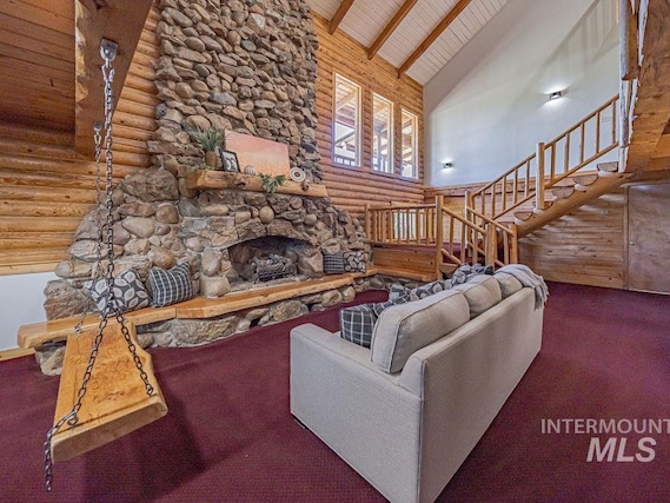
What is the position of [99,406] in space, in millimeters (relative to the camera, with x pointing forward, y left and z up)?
(1240, 954, -629)

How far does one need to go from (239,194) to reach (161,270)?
3.82ft

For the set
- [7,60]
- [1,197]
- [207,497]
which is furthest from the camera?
[1,197]

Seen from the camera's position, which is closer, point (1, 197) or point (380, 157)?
point (1, 197)

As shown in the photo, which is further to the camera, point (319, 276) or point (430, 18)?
point (430, 18)

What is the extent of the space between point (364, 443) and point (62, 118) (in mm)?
3456

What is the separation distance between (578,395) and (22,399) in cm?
378

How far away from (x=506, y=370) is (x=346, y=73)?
571cm

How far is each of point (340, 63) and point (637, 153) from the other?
465cm

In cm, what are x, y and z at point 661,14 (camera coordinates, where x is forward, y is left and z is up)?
(126, -133, 97)

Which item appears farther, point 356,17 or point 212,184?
point 356,17

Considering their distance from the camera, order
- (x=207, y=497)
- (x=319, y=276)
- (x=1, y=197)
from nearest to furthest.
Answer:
1. (x=207, y=497)
2. (x=1, y=197)
3. (x=319, y=276)

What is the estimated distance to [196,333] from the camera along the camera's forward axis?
9.84ft

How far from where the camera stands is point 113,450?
1.64 meters

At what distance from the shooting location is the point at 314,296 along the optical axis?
4171mm

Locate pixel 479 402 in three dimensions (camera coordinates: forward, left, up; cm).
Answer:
(159, -75, -78)

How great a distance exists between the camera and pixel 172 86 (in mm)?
3377

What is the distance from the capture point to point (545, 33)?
582 centimetres

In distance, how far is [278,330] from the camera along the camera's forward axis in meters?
3.41

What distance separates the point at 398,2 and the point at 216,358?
6.42 meters

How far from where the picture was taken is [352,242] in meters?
5.37

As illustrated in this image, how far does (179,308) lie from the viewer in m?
3.00

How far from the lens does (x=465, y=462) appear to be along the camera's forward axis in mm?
1538
